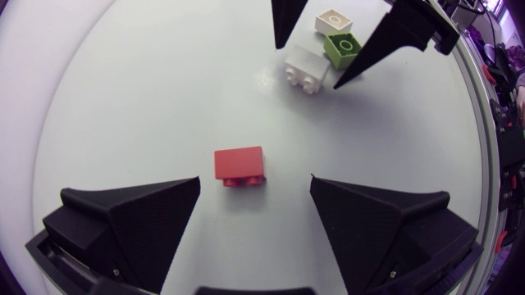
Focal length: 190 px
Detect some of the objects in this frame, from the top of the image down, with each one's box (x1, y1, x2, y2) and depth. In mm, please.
1. white toy brick: [315, 9, 353, 35]; 164 mm
2. green toy brick: [324, 33, 362, 70]; 152 mm
3. white toy brick: [285, 46, 331, 94]; 132 mm
4. red toy brick: [214, 147, 265, 187]; 117 mm

